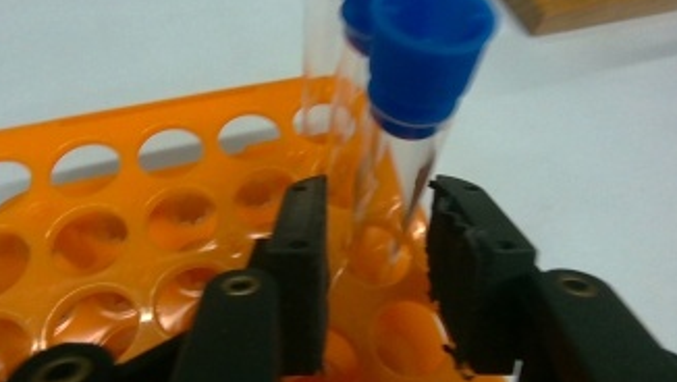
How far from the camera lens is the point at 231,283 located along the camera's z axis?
2.76 inches

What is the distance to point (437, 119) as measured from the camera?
64mm

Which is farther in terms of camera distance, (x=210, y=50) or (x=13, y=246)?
(x=210, y=50)

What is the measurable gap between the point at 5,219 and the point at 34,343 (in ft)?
0.114

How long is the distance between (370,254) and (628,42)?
0.230 m

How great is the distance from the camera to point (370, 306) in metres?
0.108

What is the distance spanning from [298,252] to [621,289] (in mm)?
151

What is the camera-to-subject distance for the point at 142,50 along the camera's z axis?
0.707 feet

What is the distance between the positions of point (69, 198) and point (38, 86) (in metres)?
0.114

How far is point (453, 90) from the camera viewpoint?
6.2 cm

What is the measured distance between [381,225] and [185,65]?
0.530ft

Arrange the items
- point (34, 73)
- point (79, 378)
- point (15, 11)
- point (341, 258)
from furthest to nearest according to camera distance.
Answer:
point (15, 11)
point (34, 73)
point (341, 258)
point (79, 378)

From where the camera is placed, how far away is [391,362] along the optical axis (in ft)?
0.343

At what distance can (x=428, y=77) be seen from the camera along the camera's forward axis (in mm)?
60

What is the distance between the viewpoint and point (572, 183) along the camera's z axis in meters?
0.193

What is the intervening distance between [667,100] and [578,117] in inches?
2.09

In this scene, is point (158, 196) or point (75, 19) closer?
point (158, 196)

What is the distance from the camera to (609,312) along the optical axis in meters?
0.063

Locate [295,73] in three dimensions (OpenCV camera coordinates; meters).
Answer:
(-0.020, -0.056, 0.215)

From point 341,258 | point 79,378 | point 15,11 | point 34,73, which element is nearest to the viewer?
point 79,378

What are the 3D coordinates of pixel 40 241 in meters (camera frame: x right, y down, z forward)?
(-0.073, 0.012, 0.109)

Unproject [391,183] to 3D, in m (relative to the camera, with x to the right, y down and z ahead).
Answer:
(0.009, -0.001, 0.076)
